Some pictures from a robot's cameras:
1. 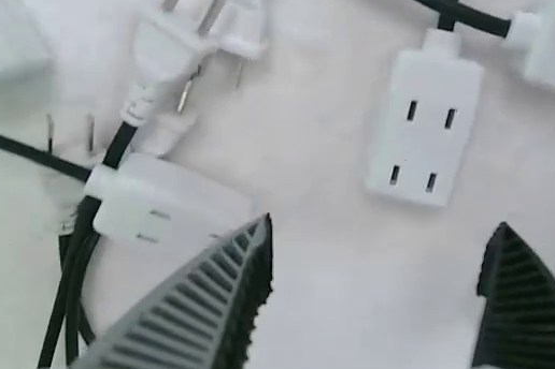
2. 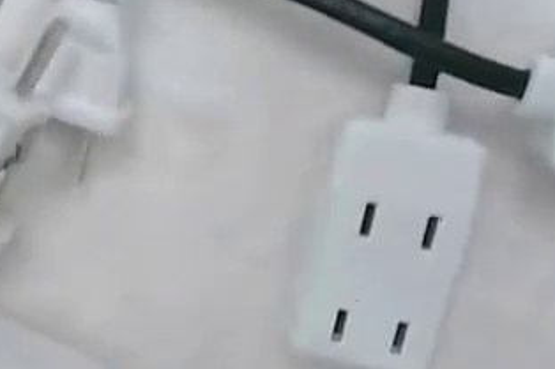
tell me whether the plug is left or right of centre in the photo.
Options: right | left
right
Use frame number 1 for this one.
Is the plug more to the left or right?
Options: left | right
right
